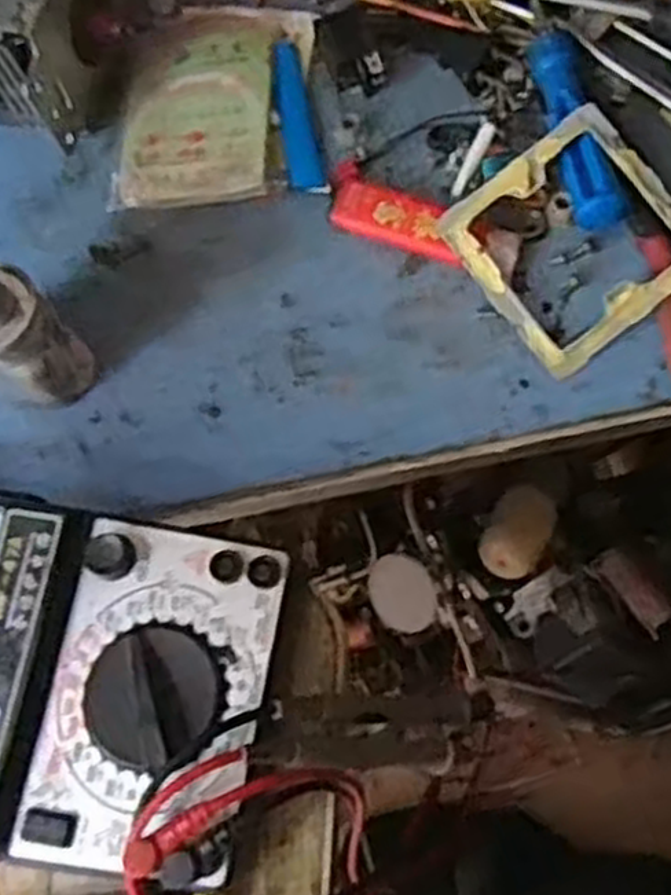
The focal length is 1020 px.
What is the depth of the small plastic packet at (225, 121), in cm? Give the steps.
Endpoints: (136, 61), (310, 61)
Physical span ≈ 7.7 cm
Span in pixels = 310 - 136 = 174 px
Distance from the camera = focal length · physical span / span in pixels = 1020 · 7.7 / 174 = 45.1 cm
